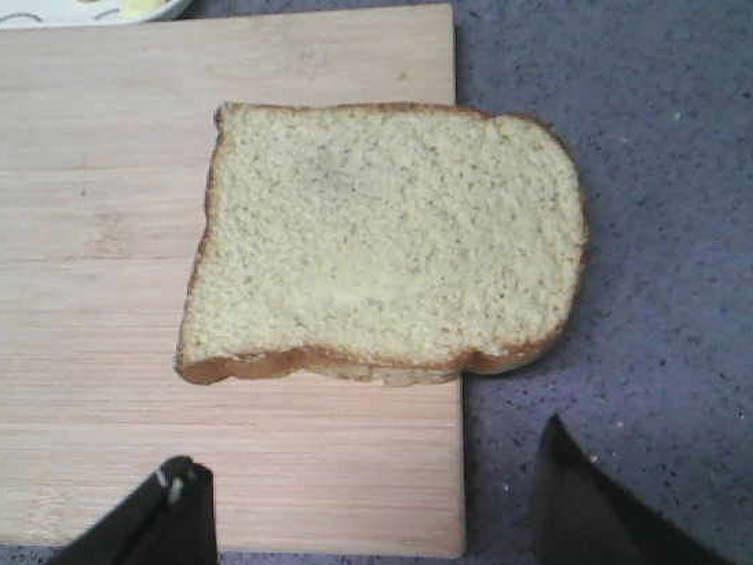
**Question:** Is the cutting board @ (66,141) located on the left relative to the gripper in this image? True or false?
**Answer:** true

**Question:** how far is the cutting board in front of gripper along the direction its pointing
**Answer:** 21.1 centimeters ahead.

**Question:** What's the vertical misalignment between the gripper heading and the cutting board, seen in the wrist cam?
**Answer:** Roughly 3.7 centimeters up.

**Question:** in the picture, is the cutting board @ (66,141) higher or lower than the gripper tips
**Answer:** The cutting board @ (66,141) is higher in the picture.

